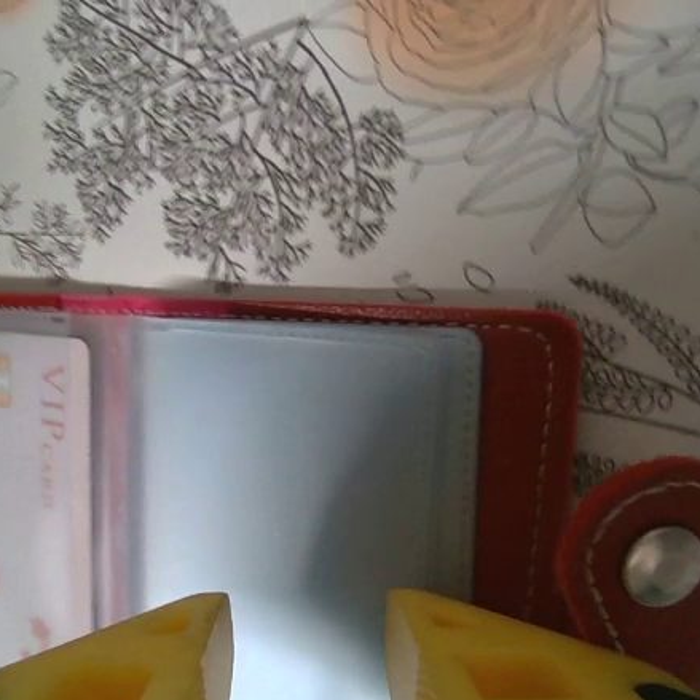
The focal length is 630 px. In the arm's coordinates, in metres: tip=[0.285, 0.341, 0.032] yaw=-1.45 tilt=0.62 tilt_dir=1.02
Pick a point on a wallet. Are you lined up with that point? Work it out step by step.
Wallet: at (117, 455)
Where the gripper would land if lowered vertically: (346, 587)
Gap right in the image ≈ -0.048 m
Gap up in the image ≈ 0.019 m
Image right, in the arm's axes = (cos(yaw), sin(yaw)) = (cos(-1.45), sin(-1.45)) = (0.121, -0.993)
Image up, in the arm's axes = (-sin(yaw), cos(yaw)) = (0.993, 0.121)
Move = gap right × image right + gap up × image up = -0.048 × (0.121, -0.993) + 0.019 × (0.993, 0.121) = (0.013, 0.050) m
Goal = tip + move = (0.285, 0.341) + (0.013, 0.050) = (0.298, 0.391) m
Distance to move = √(0.013² + 0.050²) = 0.052 m
Lined up (within 0.02 m)? 0.052 ≥ 0.02, so no
